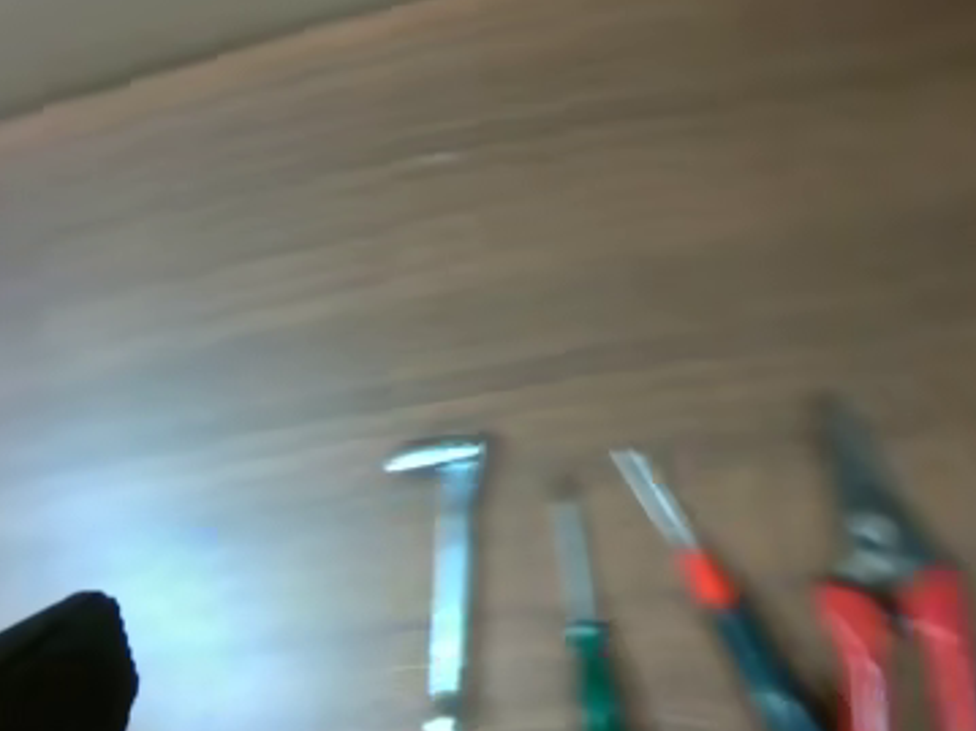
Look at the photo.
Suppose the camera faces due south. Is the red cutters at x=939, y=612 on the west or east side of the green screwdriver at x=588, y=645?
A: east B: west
B

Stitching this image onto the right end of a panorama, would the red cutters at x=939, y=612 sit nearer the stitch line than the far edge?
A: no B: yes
A

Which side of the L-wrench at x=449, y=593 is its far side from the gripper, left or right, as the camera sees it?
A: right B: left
B

